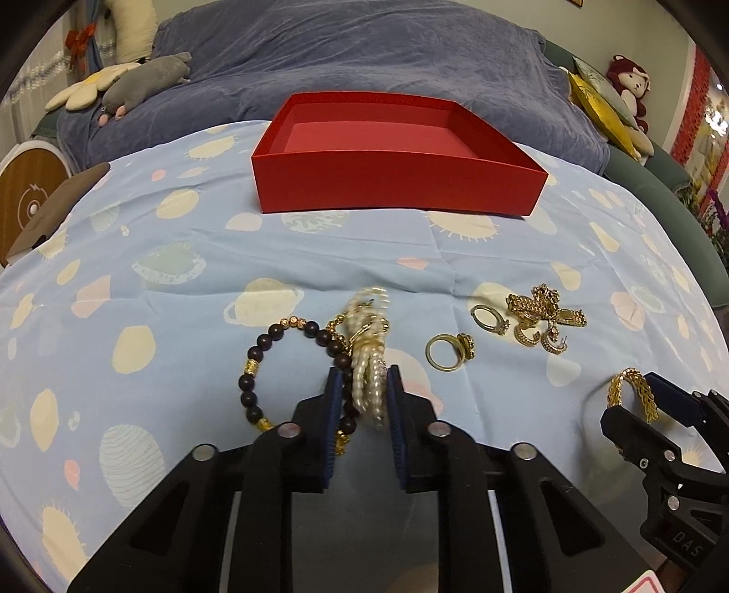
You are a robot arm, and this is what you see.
Query: Which is farther out, point [392, 176] or point [442, 270]?
Result: Point [392, 176].
Query: Please estimate how far point [404, 529] lies from point [486, 383]. Give it in centimeters.
Result: 8.2cm.
Query: Compute the norm of the vector from point [442, 270] to point [140, 243]. Give it in centimeters.
Result: 23.5cm.
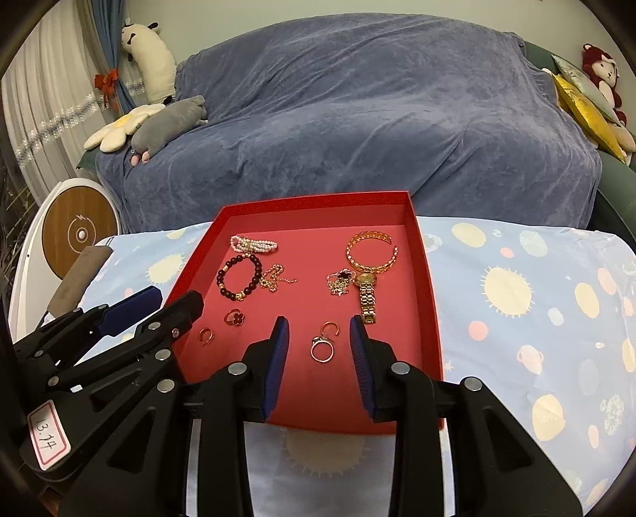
Query: Which is farther out, point [448, 374] or point [322, 300]?
Result: Point [322, 300].
Query: Please estimate how far point [458, 320] lies from point [323, 260]. Give it in centimeters.
Result: 15.9cm.
Query: Compute the norm of the vector from point [322, 300] to point [130, 203]. Give it in centimeters.
Result: 114.7cm.
